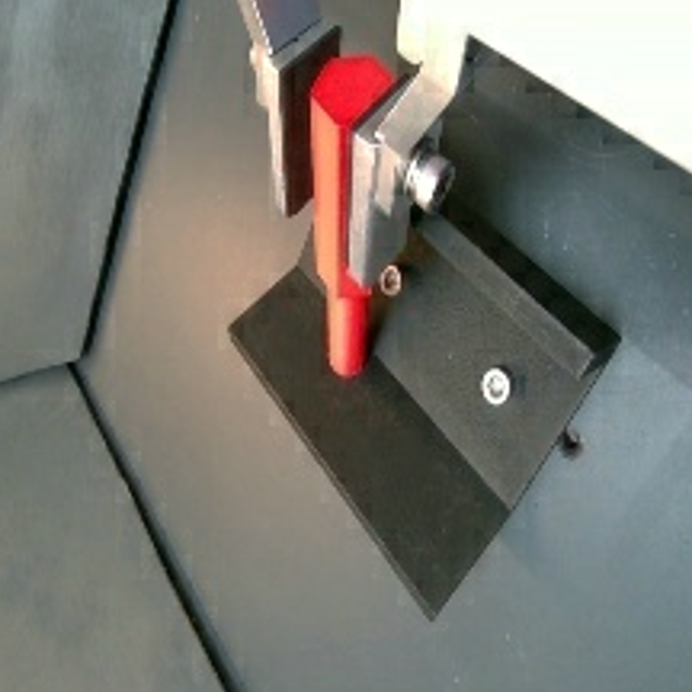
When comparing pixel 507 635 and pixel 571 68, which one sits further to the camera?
pixel 507 635

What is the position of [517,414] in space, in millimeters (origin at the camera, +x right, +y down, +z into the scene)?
(60, 18, 179)

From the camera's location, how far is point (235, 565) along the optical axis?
0.28 metres

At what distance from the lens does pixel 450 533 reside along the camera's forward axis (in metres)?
0.18

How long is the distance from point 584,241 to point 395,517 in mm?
95

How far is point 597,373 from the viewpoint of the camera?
165 mm

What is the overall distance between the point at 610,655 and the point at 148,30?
0.32m

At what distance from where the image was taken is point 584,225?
171 mm

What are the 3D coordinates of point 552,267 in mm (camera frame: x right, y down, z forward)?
(71, -20, 177)

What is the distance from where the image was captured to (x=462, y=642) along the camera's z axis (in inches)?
8.02

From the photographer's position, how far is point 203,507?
29.3cm

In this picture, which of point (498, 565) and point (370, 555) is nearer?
point (498, 565)

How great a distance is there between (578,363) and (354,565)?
0.14m

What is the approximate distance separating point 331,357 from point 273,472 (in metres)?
0.08

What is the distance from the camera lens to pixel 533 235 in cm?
18.0

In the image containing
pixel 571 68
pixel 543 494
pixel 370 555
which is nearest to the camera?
pixel 571 68

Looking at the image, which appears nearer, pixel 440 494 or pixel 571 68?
pixel 571 68

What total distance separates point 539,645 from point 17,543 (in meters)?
0.31

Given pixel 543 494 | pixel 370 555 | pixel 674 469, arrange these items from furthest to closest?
1. pixel 370 555
2. pixel 543 494
3. pixel 674 469

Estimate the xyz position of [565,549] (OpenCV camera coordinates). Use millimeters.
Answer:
(76, 53, 180)

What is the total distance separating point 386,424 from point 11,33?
280mm

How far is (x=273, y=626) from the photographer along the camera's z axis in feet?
0.86

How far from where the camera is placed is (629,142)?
0.16 m
